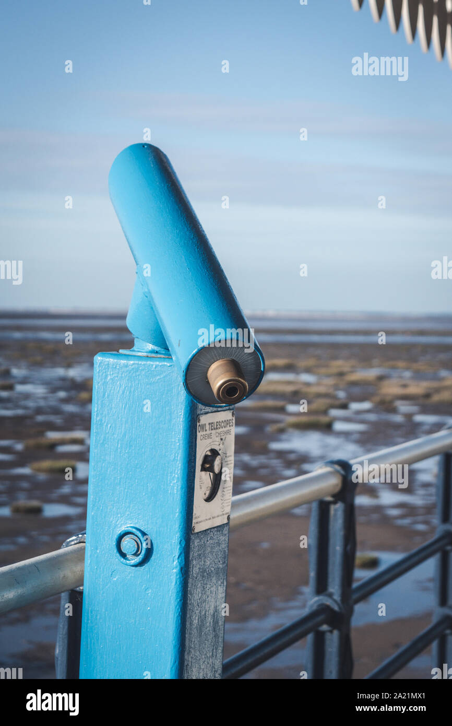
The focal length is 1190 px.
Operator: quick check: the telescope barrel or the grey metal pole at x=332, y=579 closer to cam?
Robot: The telescope barrel.
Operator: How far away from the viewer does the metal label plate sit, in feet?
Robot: About 5.5 ft.
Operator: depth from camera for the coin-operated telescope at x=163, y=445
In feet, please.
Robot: About 5.4 ft.
